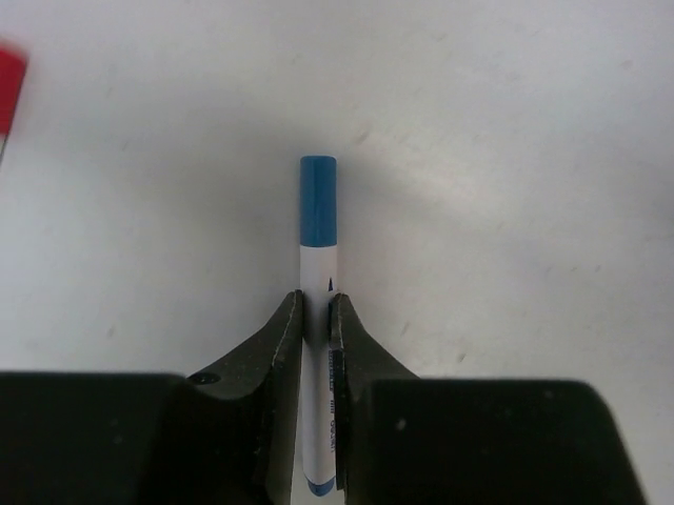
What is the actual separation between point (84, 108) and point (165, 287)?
0.068 m

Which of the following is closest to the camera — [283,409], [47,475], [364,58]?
[47,475]

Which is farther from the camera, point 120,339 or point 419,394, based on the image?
point 120,339

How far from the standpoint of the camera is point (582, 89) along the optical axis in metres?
0.138

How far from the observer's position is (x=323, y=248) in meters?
0.138

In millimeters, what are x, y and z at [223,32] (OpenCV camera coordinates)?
(-38, -76, 137)

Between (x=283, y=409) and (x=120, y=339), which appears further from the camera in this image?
(x=120, y=339)

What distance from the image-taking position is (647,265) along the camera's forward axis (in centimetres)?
14.8

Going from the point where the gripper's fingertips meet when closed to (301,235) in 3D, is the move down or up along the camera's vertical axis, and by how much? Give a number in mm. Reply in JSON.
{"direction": "up", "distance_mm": 25}

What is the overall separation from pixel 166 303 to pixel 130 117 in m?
0.067

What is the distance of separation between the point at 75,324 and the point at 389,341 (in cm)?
11.9

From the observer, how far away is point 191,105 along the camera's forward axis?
14.1 centimetres

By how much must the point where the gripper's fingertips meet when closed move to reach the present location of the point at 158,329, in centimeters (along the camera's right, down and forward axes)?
(-6.1, 1.0, 0.6)

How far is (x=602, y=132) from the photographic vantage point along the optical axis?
14.0cm

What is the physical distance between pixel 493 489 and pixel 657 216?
158 millimetres

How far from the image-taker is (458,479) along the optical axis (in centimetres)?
3.0

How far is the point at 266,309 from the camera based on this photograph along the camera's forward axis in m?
0.153

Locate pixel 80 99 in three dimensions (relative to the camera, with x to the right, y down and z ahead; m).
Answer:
(-0.089, -0.055, 0.142)

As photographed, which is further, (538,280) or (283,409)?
(538,280)

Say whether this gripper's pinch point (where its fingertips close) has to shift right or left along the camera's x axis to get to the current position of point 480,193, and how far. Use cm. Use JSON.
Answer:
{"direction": "right", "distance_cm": 5.7}

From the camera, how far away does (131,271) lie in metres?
0.151

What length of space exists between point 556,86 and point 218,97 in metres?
0.115

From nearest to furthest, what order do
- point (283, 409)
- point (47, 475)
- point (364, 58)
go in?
point (47, 475) < point (283, 409) < point (364, 58)

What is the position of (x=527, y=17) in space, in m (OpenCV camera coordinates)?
(0.063, -0.080, 0.135)

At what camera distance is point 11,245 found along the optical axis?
150mm

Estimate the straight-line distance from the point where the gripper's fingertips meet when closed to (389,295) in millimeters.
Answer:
25

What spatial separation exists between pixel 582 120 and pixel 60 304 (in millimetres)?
200
